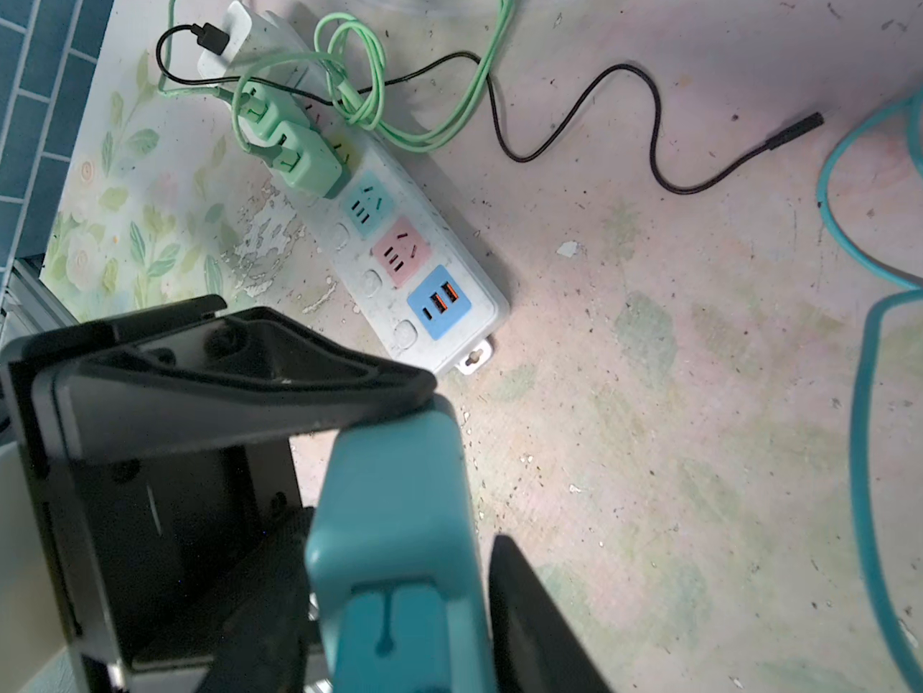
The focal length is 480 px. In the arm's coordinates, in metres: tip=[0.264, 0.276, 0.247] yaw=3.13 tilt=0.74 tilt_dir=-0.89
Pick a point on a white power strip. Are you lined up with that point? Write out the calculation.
White power strip: at (489, 317)
Going straight down, the gripper lands at: (577, 399)
Offset right in the picture: about -0.045 m
Offset up in the picture: about 0.046 m
Picture right, in the arm's axes = (cos(yaw), sin(yaw)) = (cos(3.13), sin(3.13)) = (-1.000, 0.012)
Picture up, in the arm's axes = (-sin(yaw), cos(yaw)) = (-0.012, -1.000)
Move = offset right * picture right + offset up * picture up = -0.045 * (-1.000, 0.012) + 0.046 * (-0.012, -1.000) = (0.044, -0.047) m
New position = tip + move = (0.264, 0.276) + (0.044, -0.047) = (0.308, 0.229) m
Distance to move = sqrt(0.044^2 + (-0.047)^2) = 0.064 m
Lined up (within 0.02 m)? 0.064 >= 0.02, so no
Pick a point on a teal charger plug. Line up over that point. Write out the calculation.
Teal charger plug: at (390, 489)
Going straight down, the gripper lands at: (577, 399)
Offset right in the picture: about 0.009 m (measured parallel to the ground, though from here the point appears left of the landing spot)
Offset up in the picture: about 0.017 m (measured parallel to the ground, though from here the point appears below the landing spot)
Picture right, in the arm's axes = (cos(yaw), sin(yaw)) = (cos(3.13), sin(3.13)) = (-1.000, 0.012)
Picture up, in the arm's axes = (-sin(yaw), cos(yaw)) = (-0.012, -1.000)
Move = offset right * picture right + offset up * picture up = 0.009 * (-1.000, 0.012) + 0.017 * (-0.012, -1.000) = (-0.009, -0.017) m
New position = tip + move = (0.264, 0.276) + (-0.009, -0.017) = (0.255, 0.259) m
Distance to move = sqrt((-0.009)^2 + (-0.017)^2) = 0.019 m
Lined up to begin with (within 0.02 m)? 0.019 < 0.02, so yes
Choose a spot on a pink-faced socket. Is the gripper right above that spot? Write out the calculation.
Pink-faced socket: at (399, 256)
Going straight down, the gripper lands at: (577, 399)
Offset right in the picture: about -0.105 m
Offset up in the picture: about 0.085 m
Picture right, in the arm's axes = (cos(yaw), sin(yaw)) = (cos(3.13), sin(3.13)) = (-1.000, 0.012)
Picture up, in the arm's axes = (-sin(yaw), cos(yaw)) = (-0.012, -1.000)
Move = offset right * picture right + offset up * picture up = -0.105 * (-1.000, 0.012) + 0.085 * (-0.012, -1.000) = (0.104, -0.086) m
New position = tip + move = (0.264, 0.276) + (0.104, -0.086) = (0.368, 0.190) m
Distance to move = sqrt(0.104^2 + (-0.086)^2) = 0.135 m
Lined up (within 0.02 m)? 0.135 >= 0.02, so no
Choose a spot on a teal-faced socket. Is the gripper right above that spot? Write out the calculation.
Teal-faced socket: at (365, 202)
Going straight down, the gripper lands at: (577, 399)
Offset right in the picture: about -0.131 m
Offset up in the picture: about 0.121 m
Picture right, in the arm's axes = (cos(yaw), sin(yaw)) = (cos(3.13), sin(3.13)) = (-1.000, 0.012)
Picture up, in the arm's axes = (-sin(yaw), cos(yaw)) = (-0.012, -1.000)
Move = offset right * picture right + offset up * picture up = -0.131 * (-1.000, 0.012) + 0.121 * (-0.012, -1.000) = (0.130, -0.123) m
New position = tip + move = (0.264, 0.276) + (0.130, -0.123) = (0.394, 0.153) m
Distance to move = sqrt(0.130^2 + (-0.123)^2) = 0.179 m
Lined up (within 0.02 m)? 0.179 >= 0.02, so no
